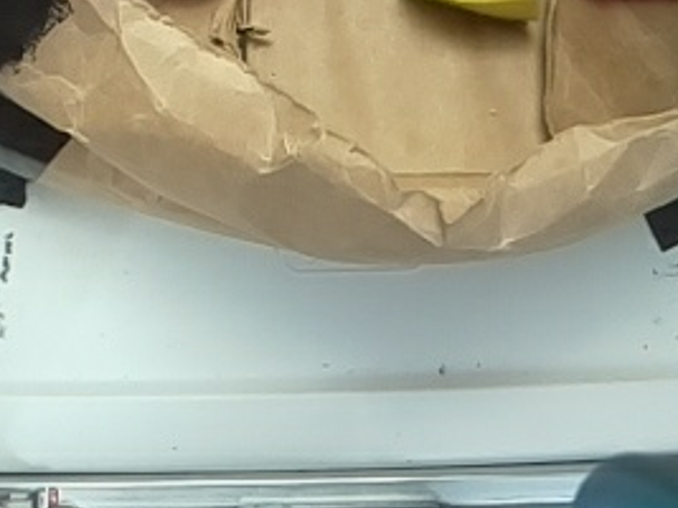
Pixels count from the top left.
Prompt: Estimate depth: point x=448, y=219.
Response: 0.165 m

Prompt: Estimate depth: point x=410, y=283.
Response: 0.294 m

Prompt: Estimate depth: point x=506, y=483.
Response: 0.293 m

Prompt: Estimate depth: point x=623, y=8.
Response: 0.299 m

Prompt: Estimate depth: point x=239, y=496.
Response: 0.283 m

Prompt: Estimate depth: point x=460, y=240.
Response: 0.166 m

